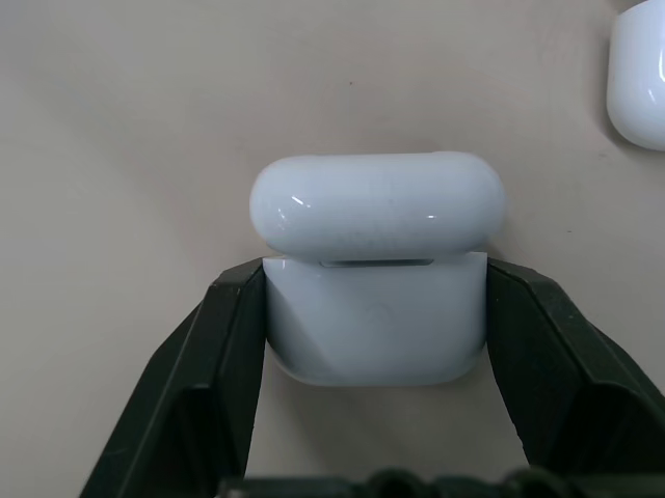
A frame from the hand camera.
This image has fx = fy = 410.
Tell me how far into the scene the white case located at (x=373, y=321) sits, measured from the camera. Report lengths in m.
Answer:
Estimated at 0.083 m.
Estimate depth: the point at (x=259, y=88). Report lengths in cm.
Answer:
Close to 10.2 cm.
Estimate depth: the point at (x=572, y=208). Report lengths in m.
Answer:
It's 0.097 m away.
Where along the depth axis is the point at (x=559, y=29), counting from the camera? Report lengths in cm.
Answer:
Roughly 10.1 cm.
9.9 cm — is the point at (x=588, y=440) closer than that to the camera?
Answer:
yes
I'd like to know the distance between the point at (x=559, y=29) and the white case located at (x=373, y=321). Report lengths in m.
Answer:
Somewhere around 0.087 m.
